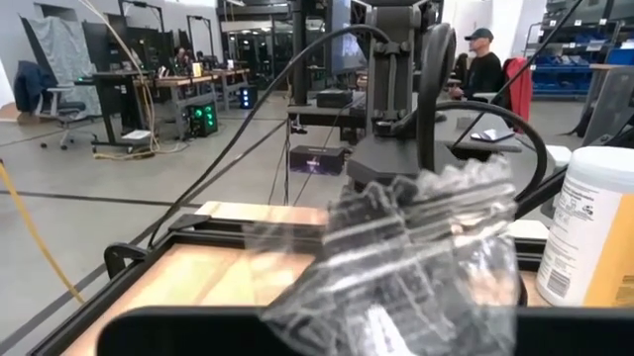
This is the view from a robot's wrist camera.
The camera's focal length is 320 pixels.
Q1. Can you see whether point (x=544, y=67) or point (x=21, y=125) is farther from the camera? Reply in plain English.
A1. Point (x=544, y=67) lies farther out.

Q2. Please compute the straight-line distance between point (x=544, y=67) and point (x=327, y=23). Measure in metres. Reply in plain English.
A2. roughly 5.84 meters

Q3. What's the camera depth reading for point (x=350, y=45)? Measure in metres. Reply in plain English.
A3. 1.08 meters or so.

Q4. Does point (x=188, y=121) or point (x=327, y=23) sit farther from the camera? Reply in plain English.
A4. I think point (x=188, y=121).

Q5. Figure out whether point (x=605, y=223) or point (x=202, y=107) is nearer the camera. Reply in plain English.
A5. Point (x=605, y=223), by the look of it.

